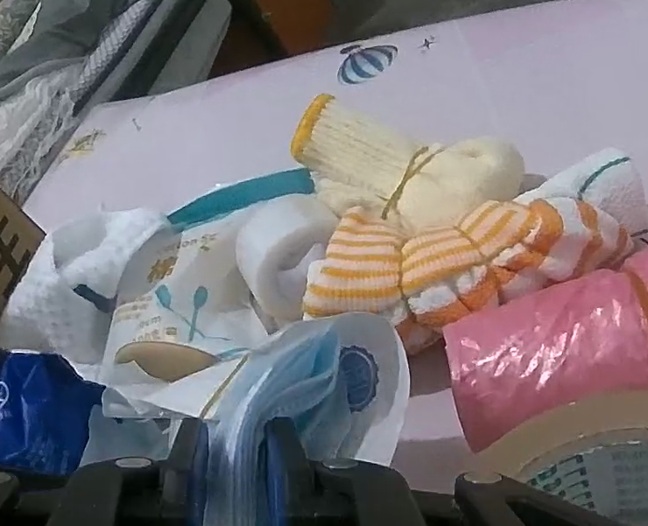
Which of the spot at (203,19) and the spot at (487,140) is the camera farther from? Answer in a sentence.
I'd go with the spot at (203,19).

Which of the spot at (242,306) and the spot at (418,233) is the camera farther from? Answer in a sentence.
I'd go with the spot at (242,306).

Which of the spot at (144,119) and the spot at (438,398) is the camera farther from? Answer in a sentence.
I'd go with the spot at (144,119).

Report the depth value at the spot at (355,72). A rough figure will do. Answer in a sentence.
The depth is 15 inches.

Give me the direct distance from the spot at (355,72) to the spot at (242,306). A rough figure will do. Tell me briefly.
Around 7 inches.

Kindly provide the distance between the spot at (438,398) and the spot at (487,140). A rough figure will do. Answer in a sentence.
My estimate is 4 inches.

